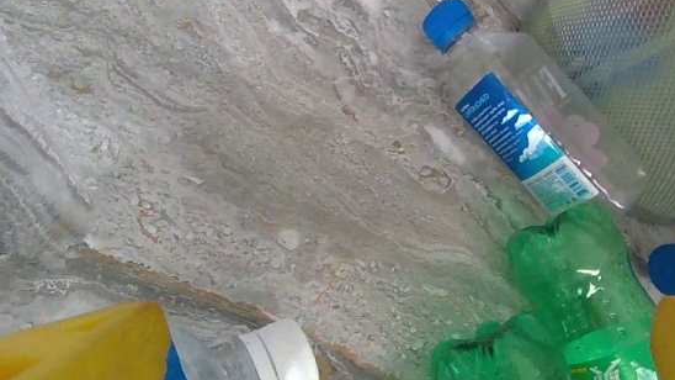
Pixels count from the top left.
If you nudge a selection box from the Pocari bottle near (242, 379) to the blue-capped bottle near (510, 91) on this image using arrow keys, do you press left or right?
right

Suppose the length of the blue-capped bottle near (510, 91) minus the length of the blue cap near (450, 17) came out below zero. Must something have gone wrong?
yes

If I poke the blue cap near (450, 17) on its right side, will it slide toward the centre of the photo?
yes

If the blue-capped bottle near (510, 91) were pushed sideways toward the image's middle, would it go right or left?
left

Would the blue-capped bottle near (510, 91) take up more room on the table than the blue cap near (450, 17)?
yes

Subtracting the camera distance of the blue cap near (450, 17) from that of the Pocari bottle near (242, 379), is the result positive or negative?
negative

